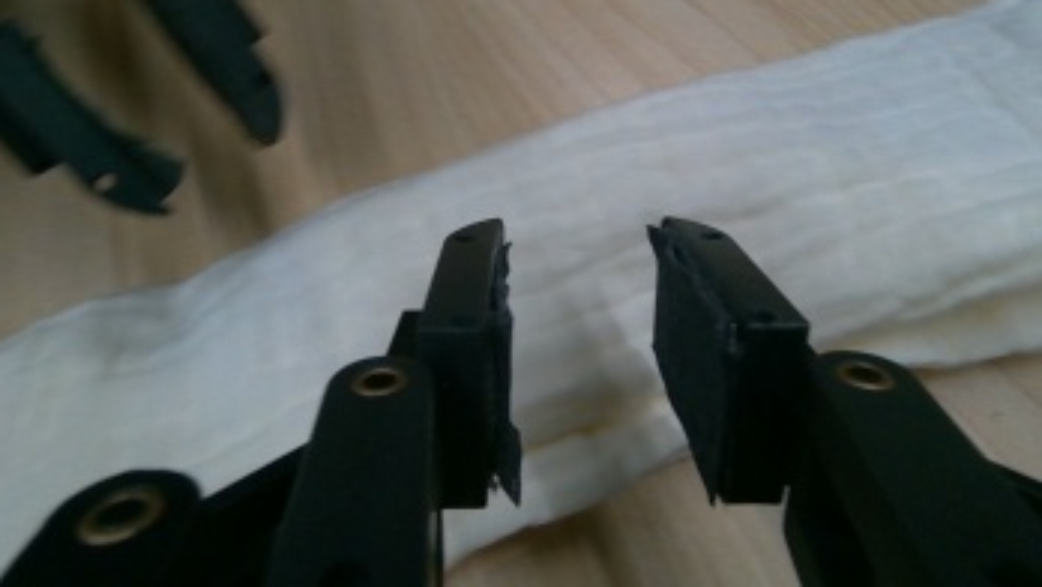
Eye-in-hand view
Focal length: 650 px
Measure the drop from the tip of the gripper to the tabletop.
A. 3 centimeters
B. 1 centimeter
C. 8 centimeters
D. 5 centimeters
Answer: A
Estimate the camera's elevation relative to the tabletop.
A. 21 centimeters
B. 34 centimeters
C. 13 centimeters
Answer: C
